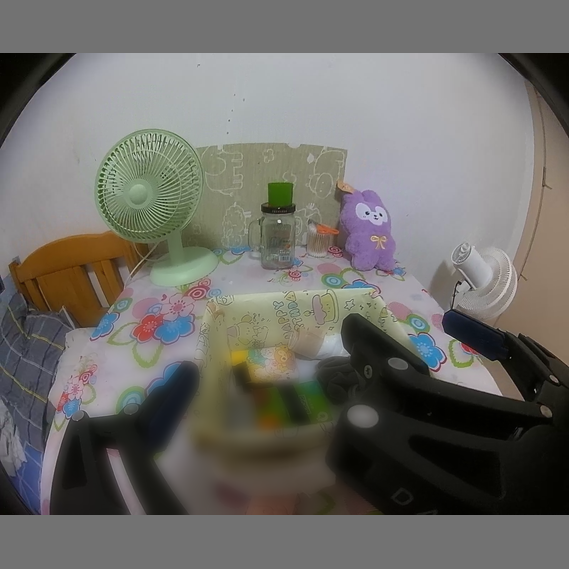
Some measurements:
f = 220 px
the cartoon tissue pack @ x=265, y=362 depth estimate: 24.0 cm
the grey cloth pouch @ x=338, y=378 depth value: 21.5 cm
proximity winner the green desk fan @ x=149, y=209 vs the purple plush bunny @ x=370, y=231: the green desk fan
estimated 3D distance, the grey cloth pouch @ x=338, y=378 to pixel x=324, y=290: 9.8 cm
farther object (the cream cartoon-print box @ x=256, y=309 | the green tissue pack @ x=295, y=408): the cream cartoon-print box
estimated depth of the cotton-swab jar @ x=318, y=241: 51.6 cm
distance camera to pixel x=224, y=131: 39.3 cm
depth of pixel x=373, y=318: 24.0 cm
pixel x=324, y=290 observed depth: 24.3 cm
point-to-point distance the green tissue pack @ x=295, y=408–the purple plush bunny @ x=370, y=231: 42.5 cm
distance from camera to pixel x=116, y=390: 21.5 cm
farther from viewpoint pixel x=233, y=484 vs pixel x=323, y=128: pixel x=323, y=128
